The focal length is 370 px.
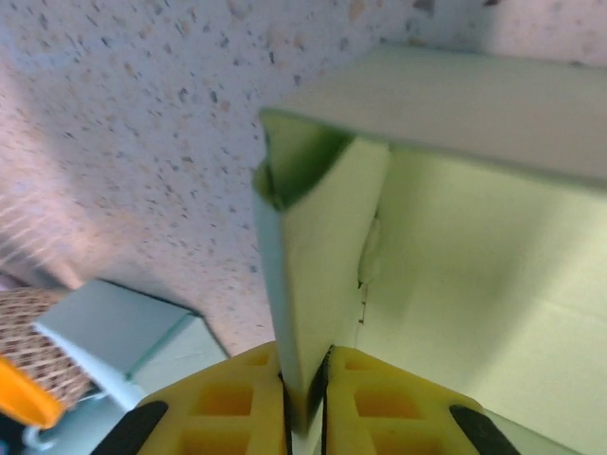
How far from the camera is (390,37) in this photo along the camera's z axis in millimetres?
62

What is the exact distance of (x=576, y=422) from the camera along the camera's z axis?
3.79 inches

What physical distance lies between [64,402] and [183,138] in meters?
0.27

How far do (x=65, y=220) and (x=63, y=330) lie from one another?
6.0 cm

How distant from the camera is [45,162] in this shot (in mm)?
169

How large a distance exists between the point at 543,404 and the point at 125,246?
0.18 meters

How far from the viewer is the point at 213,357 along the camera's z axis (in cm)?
19.5

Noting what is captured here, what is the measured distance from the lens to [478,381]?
0.345 ft

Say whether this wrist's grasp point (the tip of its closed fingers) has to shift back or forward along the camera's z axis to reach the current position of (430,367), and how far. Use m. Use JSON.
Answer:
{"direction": "forward", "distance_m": 0.019}

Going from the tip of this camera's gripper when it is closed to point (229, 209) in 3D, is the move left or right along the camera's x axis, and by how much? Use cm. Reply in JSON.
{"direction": "left", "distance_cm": 2.5}

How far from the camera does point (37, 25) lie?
4.28 inches

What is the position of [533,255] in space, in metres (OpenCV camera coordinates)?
(0.045, 0.006, 0.071)

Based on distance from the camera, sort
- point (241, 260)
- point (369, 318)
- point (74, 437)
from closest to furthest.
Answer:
1. point (369, 318)
2. point (241, 260)
3. point (74, 437)

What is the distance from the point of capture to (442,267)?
8.5cm

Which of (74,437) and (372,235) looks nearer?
(372,235)

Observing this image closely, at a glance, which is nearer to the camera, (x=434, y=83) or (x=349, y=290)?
(x=434, y=83)

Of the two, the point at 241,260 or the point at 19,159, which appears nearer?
the point at 241,260

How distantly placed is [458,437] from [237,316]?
0.12 metres

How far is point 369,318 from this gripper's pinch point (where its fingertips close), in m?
0.03

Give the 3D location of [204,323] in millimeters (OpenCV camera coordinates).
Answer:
(-50, 49, 188)

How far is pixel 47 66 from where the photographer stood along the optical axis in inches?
4.70

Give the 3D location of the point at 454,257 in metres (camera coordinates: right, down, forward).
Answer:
(0.033, 0.007, 0.081)

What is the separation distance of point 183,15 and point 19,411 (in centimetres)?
34.9

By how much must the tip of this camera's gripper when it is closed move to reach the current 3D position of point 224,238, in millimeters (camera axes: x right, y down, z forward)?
(-29, -30, 37)

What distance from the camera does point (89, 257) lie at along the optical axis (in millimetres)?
224

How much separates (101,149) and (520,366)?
151 millimetres

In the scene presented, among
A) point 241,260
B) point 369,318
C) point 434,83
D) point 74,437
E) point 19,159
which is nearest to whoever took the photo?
point 434,83
